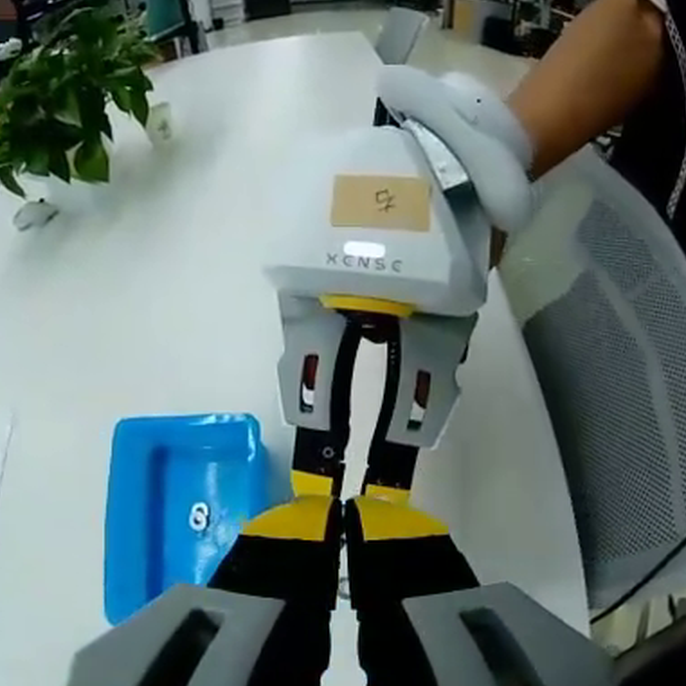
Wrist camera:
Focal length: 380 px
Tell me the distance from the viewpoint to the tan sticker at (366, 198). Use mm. That's 95mm.
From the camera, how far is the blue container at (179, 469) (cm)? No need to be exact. Somewhere near 29cm.
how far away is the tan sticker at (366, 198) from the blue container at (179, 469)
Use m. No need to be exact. It comes to 0.29m.
